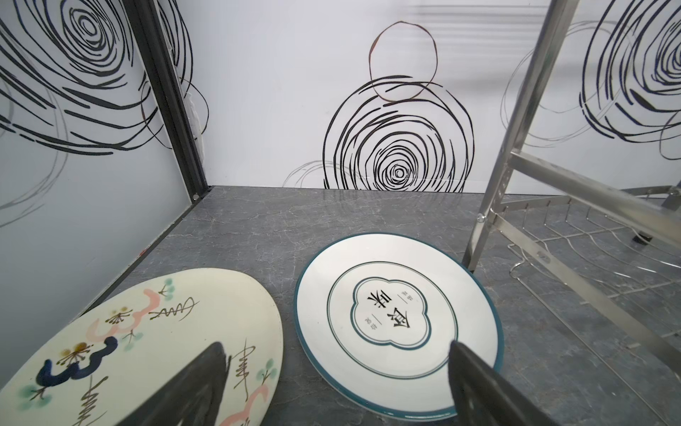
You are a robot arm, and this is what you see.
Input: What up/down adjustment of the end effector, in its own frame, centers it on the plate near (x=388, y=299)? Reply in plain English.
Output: It's 10.6 cm down in the gripper's frame.
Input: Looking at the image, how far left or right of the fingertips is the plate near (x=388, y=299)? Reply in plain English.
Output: Probably 5.8 cm to the right.
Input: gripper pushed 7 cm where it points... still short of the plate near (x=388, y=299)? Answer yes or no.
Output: Yes.
